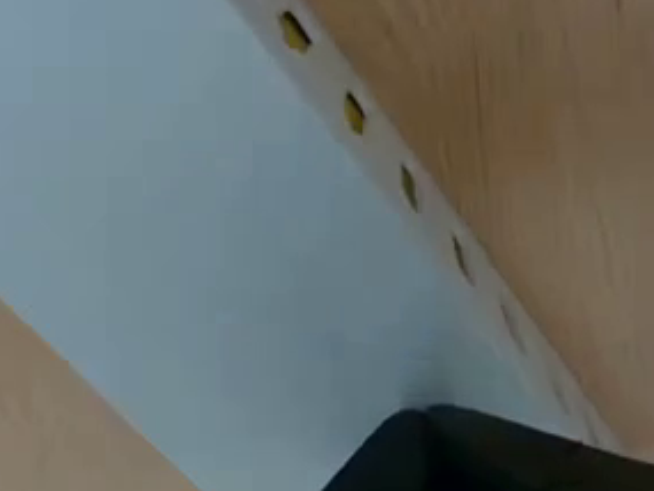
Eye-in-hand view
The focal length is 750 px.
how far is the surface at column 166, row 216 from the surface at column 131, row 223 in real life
5 mm
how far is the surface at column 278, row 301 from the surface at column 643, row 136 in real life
61 mm
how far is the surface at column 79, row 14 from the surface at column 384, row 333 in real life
53 mm
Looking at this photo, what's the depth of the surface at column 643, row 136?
111 mm
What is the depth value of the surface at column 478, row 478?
71 mm
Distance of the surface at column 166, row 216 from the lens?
95 mm
